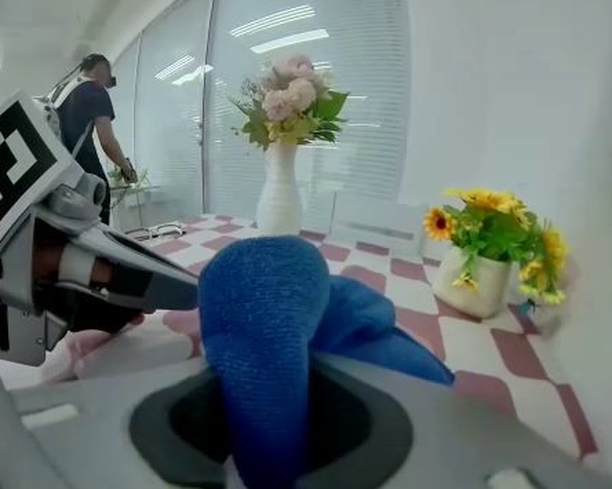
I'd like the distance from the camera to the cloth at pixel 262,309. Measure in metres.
Looks like 0.077 m.

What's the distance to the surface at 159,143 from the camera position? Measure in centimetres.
The surface at 159,143 sits about 119.4 cm away.

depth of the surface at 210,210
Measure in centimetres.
Looks like 114.3 cm.

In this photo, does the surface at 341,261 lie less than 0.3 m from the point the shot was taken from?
No

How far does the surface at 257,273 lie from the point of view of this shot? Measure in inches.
Somewhere near 3.2 in.

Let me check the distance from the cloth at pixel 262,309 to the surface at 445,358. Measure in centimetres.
Close to 19.4 cm.

